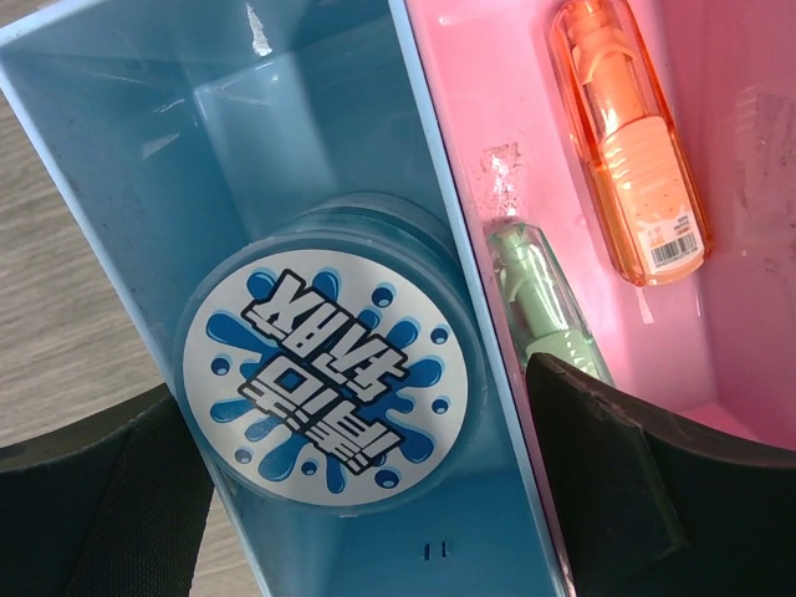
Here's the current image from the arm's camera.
> How far past the fingertips, in the pointing direction, is the pink bin @ 498,75? I need it in centimetres.
about 6.6 centimetres
> can u tell if the orange highlighter @ 632,136 is left or right of gripper
right
> The blue bin @ 149,136 is on the left or the right of the end effector?
left
> Fingertips to the blue tape roll @ 326,373, what's the distance? I need it in centimetres.
about 5.5 centimetres
> Sideways distance, fingertips to the pink bin @ 498,75? I need it in centimetres.
3.4 centimetres right
> How far must you still advance to be level with the orange highlighter @ 632,136? I need it in centimetres.
about 4.4 centimetres
> Question for the scene: gripper goes 1 centimetre ahead in its facing direction — is the blue bin @ 149,136 still beyond it?
yes
